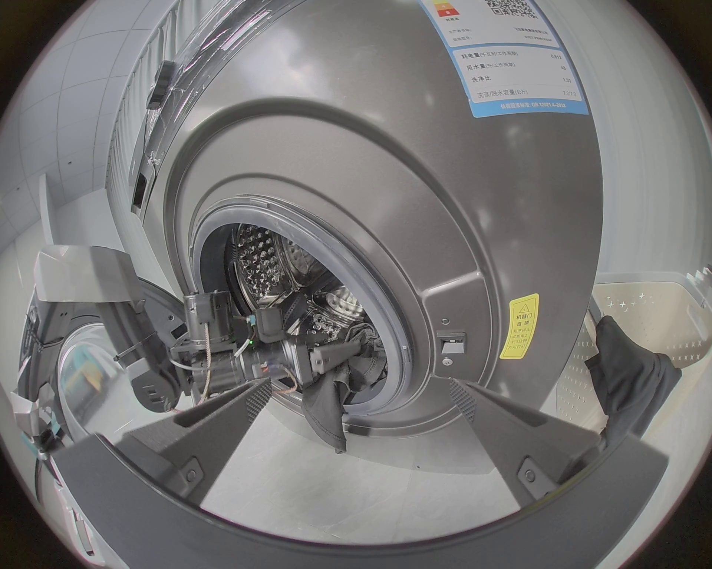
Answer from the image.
[request] how much further back is point (390, 365) compared to point (417, 119)
[meters] Digits only.
[reply] 0.095
[request] Less than 0.1 m between the lens and the cloth at (326, 409)? Reply YES or NO.
[reply] NO.
[request] Point (346, 369) — depth in meters? Digits only.
[reply] 0.240
[request] Point (281, 343) is how far from the camera in meters? Digits only.
[reply] 0.227
[request] How far away does point (329, 112) sit from the point where this was shot in meters? Digits only.
[reply] 0.080
[request] How far are point (417, 119) and the cloth at (326, 409) from each other in meters? Digits only.
[reply] 0.294
